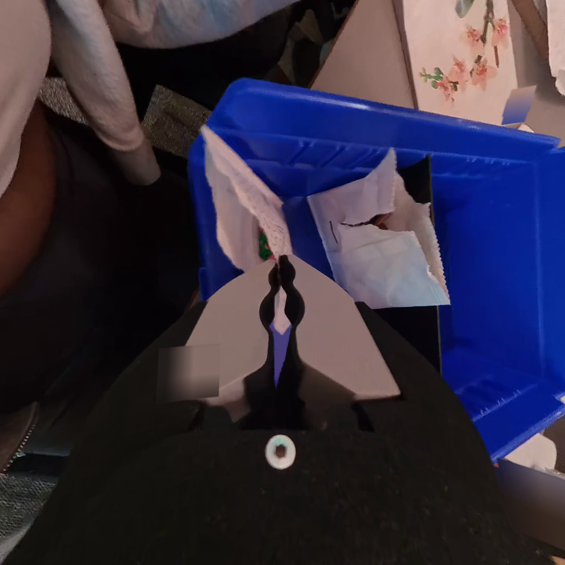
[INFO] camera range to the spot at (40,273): 0.173 meters
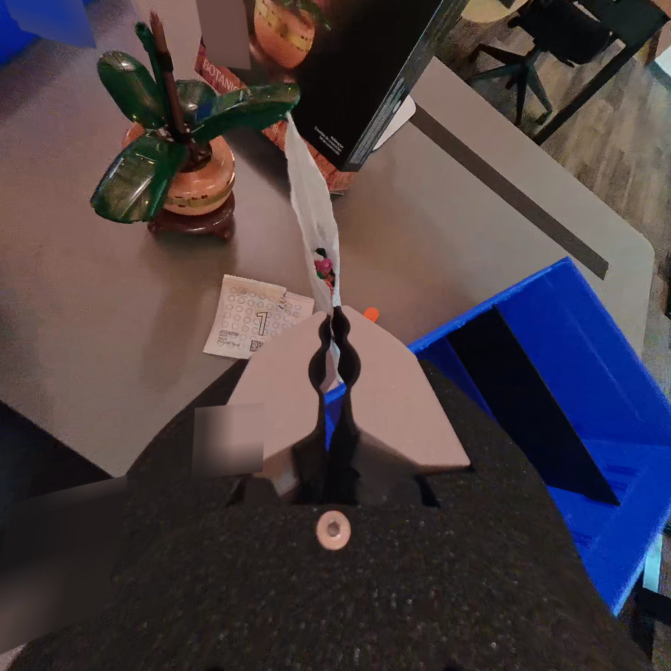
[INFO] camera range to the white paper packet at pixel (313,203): 0.118 meters
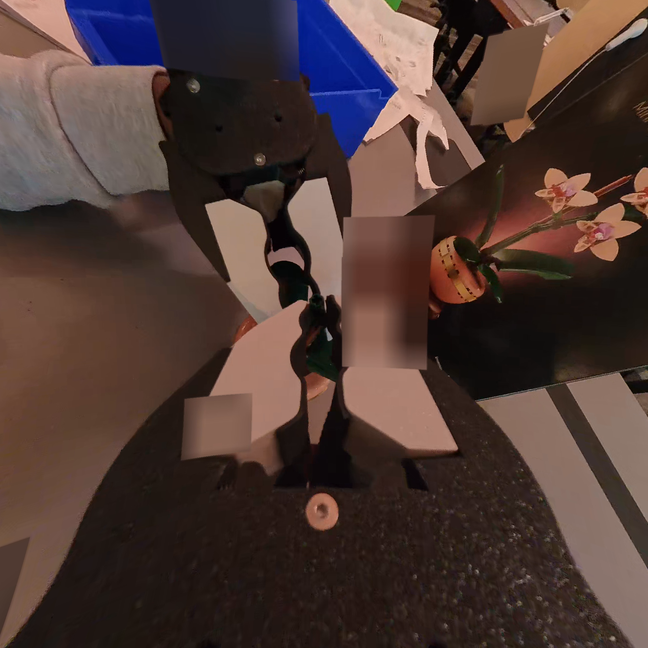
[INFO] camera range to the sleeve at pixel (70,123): 0.176 meters
